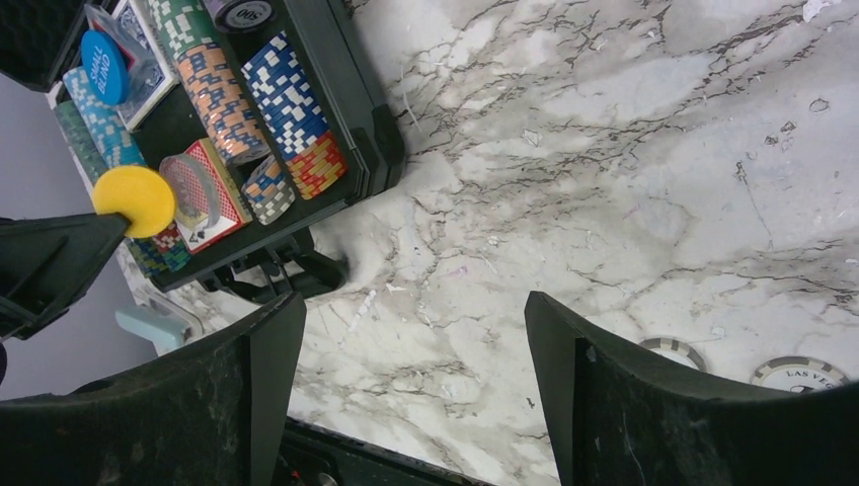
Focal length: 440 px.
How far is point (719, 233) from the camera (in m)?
0.21
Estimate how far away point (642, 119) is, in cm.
21.1
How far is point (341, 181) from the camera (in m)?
0.26
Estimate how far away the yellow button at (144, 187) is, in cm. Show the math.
Physical size: about 3.7 cm
Endpoints: (123, 215), (156, 172)
Size in the image = sqrt((156 - 123)^2 + (215 - 172)^2) = 54 px
Depth = focal length * physical size / size in the image = 440 * 3.7 / 54 = 30.1 cm
